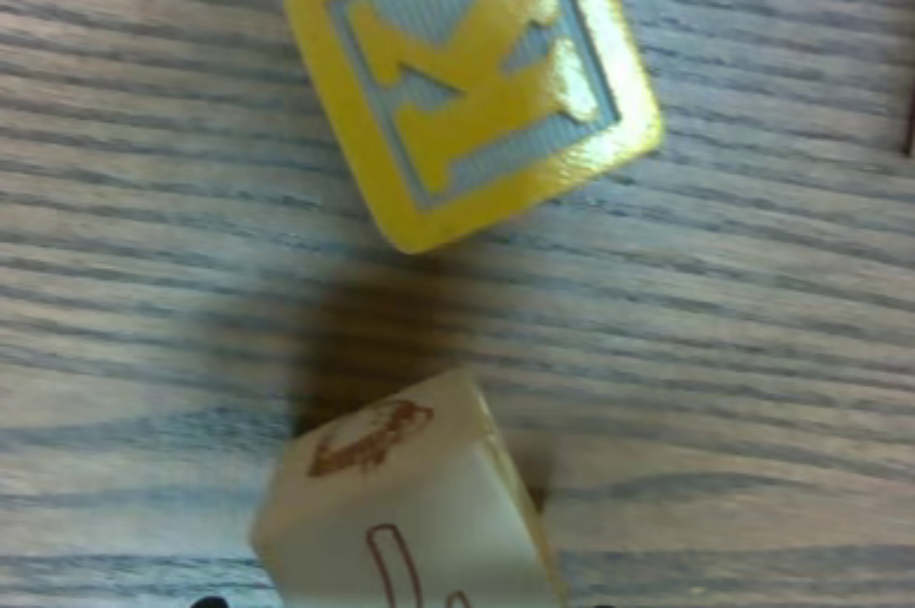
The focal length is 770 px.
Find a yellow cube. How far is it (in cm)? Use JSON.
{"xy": [468, 48], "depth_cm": 7.4}
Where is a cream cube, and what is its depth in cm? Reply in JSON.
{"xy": [399, 545], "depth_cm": 8.9}
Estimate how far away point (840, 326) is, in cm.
11.4
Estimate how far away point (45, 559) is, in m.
0.123
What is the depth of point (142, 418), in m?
0.116
